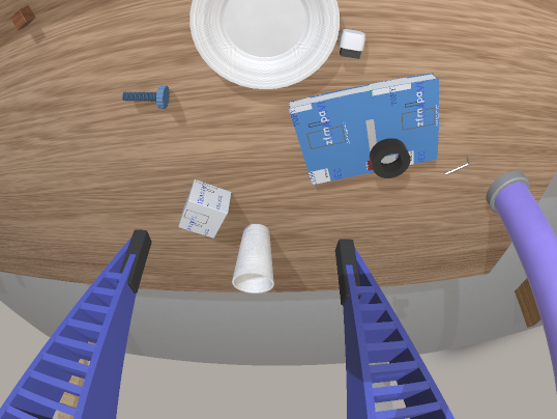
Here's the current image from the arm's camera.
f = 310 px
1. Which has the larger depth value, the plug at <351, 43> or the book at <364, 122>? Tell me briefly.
The book is deeper.
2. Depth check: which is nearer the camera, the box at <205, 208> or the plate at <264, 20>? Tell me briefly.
The nearer one is the plate.
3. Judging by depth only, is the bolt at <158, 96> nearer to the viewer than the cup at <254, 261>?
yes
